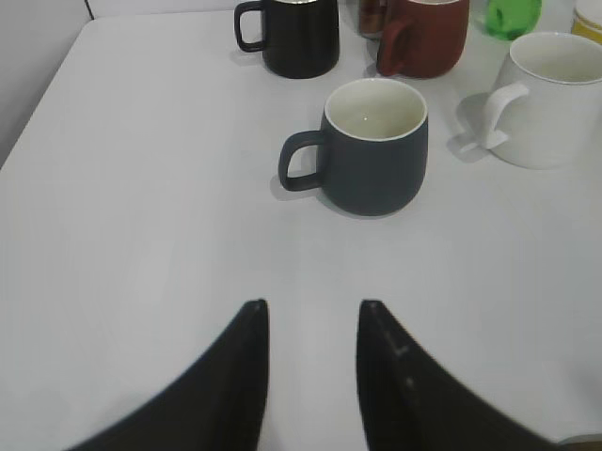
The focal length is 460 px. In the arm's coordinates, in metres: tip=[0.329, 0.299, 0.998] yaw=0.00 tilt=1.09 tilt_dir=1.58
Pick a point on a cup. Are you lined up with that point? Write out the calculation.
Cup: pixel (371, 140)
Where the gripper would land if lowered straight down: below the picture
Gap right in the picture ≈ 0.041 m
Gap up in the picture ≈ 0.192 m
Picture right, in the arm's axes = (cos(yaw), sin(yaw)) = (cos(0.00), sin(0.00)) = (1.000, 0.000)
Picture up, in the arm's axes = (-sin(yaw), cos(yaw)) = (0.000, 1.000)
Move = gap right × picture right + gap up × picture up = 0.041 × (1.000, 0.000) + 0.192 × (0.000, 1.000) = (0.041, 0.192) m
Goal = tip + move = (0.329, 0.299) + (0.041, 0.192) = (0.370, 0.491) m
Length of the move = √(0.041² + 0.192²) = 0.196 m
Lined up (within 0.02 m)? 0.196 ≥ 0.02, so no
